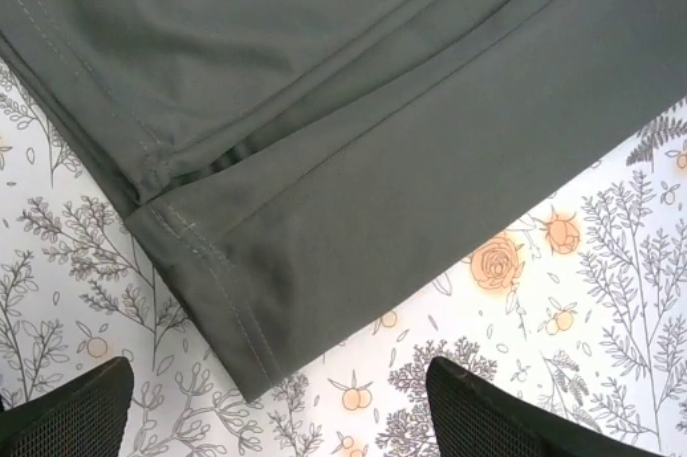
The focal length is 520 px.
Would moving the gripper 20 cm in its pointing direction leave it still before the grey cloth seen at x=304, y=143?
no
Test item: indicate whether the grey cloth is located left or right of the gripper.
To center on the grey cloth, the arm must translate right.
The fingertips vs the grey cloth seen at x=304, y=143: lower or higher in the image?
The fingertips are lower in the image.
